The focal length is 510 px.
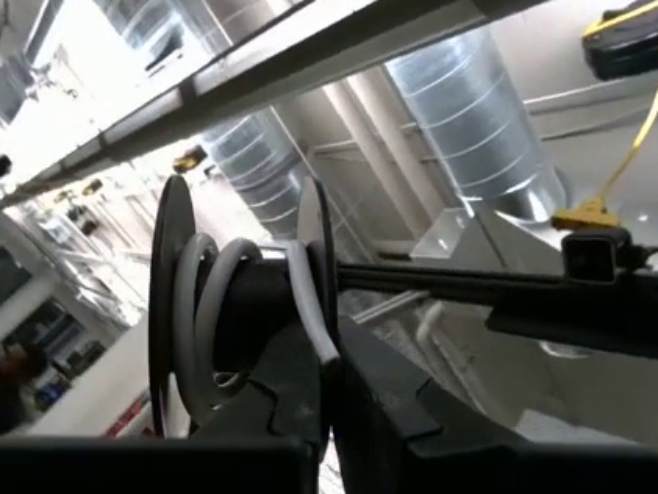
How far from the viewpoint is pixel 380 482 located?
0.07 metres

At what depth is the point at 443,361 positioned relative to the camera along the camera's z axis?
265.0 centimetres

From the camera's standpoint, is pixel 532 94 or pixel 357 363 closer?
pixel 357 363

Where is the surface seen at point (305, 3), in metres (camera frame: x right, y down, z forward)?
(-0.059, -0.589, 1.226)

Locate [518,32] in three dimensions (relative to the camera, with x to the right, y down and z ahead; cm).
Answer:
(62.1, -71.3, 175.8)

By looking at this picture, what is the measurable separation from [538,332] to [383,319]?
195 millimetres

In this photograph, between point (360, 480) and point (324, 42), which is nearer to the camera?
point (360, 480)

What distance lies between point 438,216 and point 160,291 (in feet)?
7.73

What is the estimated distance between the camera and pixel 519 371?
10.075 ft

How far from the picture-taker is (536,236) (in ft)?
5.44

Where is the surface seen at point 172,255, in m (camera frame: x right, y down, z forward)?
(-0.036, 0.002, 0.115)

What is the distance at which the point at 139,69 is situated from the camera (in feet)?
8.11

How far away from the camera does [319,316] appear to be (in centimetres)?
9.8

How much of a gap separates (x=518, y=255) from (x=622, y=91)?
1.968 feet

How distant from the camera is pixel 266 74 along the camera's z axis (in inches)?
56.63

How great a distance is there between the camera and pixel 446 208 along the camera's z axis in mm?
2393

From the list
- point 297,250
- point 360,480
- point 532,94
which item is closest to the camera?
point 360,480

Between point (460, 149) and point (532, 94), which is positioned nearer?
point (460, 149)

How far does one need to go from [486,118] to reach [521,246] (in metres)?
0.46

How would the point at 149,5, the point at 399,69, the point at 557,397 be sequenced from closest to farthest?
1. the point at 399,69
2. the point at 149,5
3. the point at 557,397

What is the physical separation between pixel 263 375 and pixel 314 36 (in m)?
1.26

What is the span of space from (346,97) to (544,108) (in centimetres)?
79.5

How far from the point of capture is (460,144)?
1.56 meters
